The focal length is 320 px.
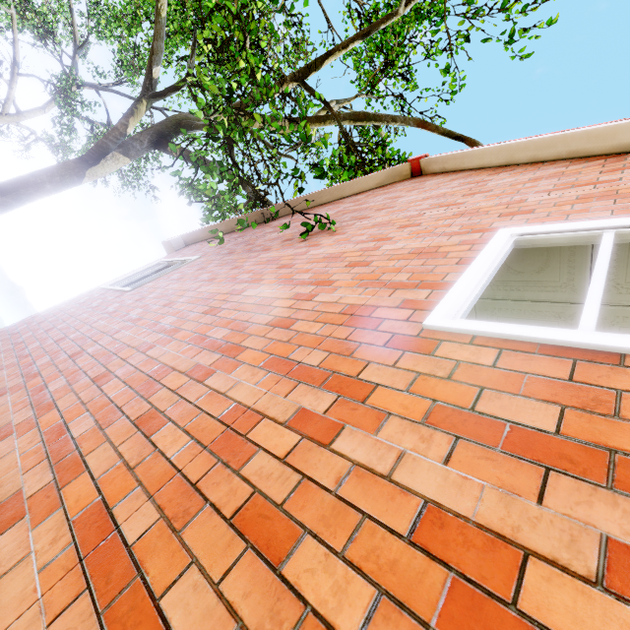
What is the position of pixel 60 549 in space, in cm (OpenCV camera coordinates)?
(-92, 84, 113)

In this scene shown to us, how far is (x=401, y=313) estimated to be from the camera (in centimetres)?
185

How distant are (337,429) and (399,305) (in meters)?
0.97

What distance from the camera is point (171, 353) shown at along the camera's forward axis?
2369 millimetres

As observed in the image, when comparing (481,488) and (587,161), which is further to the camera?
(587,161)

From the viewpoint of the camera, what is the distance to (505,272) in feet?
10.7

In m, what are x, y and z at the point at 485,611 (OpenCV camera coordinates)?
(0.36, 0.62, 0.66)

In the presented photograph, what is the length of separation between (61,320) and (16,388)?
2434mm

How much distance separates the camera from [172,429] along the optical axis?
5.08 feet

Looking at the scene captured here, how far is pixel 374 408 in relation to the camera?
4.14 ft

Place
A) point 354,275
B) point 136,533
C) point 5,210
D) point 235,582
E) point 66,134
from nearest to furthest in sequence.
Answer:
point 235,582 → point 136,533 → point 354,275 → point 5,210 → point 66,134

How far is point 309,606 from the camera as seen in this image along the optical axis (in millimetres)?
764

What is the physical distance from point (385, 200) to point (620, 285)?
10.9 ft

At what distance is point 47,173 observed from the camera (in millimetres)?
6906

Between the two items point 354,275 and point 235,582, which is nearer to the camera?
point 235,582

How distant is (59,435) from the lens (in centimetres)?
183

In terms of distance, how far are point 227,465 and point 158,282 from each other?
4.54 metres

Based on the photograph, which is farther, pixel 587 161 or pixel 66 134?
pixel 66 134

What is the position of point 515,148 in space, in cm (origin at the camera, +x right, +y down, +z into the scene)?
(276, -230, 434)

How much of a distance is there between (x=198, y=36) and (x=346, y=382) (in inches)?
270

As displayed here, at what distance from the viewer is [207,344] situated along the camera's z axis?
91.6 inches

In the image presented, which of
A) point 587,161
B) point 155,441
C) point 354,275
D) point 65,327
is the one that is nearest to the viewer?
point 155,441

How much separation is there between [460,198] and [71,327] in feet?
17.1
